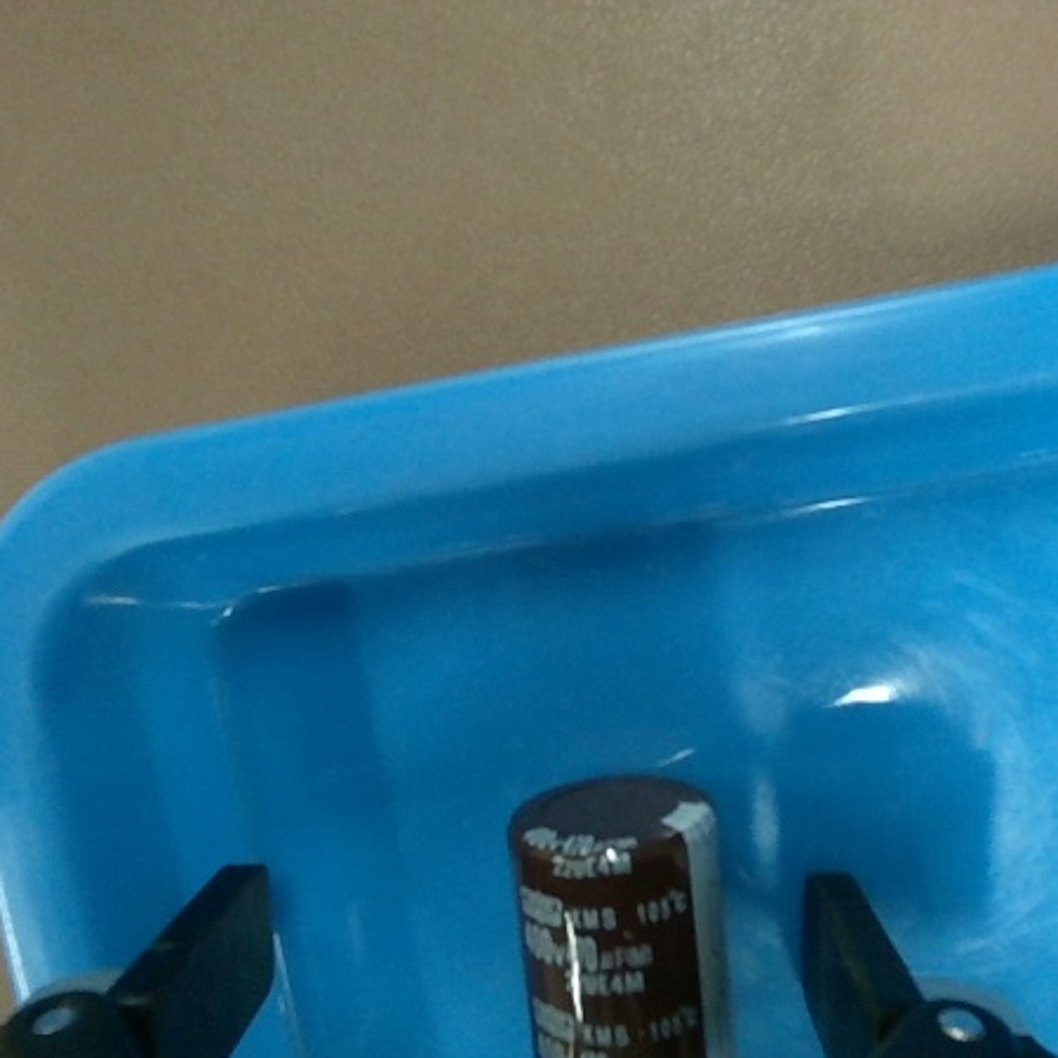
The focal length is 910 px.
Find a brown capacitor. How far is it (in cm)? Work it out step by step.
Position in the image: (621, 951)
Endpoints: (524, 960), (721, 947)
Apparent size = sqrt((721 - 524)^2 + (960 - 947)^2) = 197 px
True size ≈ 2.7 cm
Distance from the camera = focal length * true size / apparent size = 910 * 2.7 / 197 = 12.5 cm
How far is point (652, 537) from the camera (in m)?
0.139
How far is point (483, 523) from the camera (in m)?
0.129
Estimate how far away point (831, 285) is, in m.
0.135
